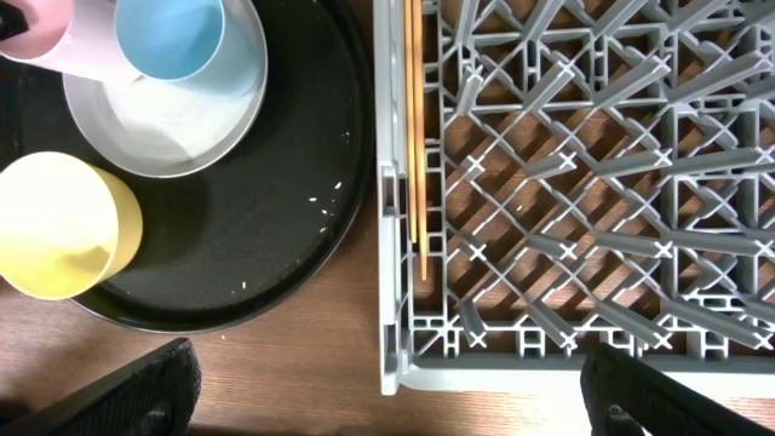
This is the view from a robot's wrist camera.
- required lateral move for the pink cup at column 68, row 44: Left.
- the yellow bowl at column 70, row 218 lateral position vs fingertips: Left: 29.6 centimeters.
- vertical error from the tool axis to the blue cup at column 184, row 41, wrist view: Up: 6.9 centimeters.
